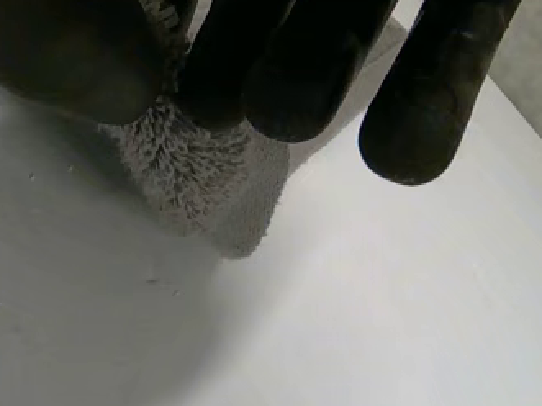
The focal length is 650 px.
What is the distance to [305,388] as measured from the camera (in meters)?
0.191

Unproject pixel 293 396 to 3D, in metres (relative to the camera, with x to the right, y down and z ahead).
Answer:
(0.006, 0.055, 0.185)

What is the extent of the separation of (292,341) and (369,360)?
3.6 cm

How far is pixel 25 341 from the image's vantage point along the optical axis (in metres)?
0.136

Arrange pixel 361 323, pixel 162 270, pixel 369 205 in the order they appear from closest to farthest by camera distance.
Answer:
1. pixel 162 270
2. pixel 361 323
3. pixel 369 205

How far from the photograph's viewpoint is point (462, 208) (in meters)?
0.368

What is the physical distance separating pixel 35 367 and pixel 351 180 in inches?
7.38

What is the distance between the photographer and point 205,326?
0.581ft

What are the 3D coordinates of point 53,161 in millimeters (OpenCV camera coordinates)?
(-60, -11, 172)

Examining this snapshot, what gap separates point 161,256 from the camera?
18.0 centimetres

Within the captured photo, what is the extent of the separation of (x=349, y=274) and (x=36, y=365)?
0.447 feet

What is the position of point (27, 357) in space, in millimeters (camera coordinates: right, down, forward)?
(-52, 33, 134)

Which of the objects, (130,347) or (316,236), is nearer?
(130,347)

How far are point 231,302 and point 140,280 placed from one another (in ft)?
0.106

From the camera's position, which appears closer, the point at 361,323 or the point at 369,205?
the point at 361,323

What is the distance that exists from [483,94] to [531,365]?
1.096ft

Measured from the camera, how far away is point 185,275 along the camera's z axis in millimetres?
182

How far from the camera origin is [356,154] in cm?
31.6

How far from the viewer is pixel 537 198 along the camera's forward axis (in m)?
0.494

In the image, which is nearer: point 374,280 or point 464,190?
point 374,280

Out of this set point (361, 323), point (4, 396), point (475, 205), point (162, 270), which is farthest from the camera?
point (475, 205)

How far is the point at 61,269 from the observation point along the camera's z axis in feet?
0.502

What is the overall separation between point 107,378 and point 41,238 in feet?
0.124
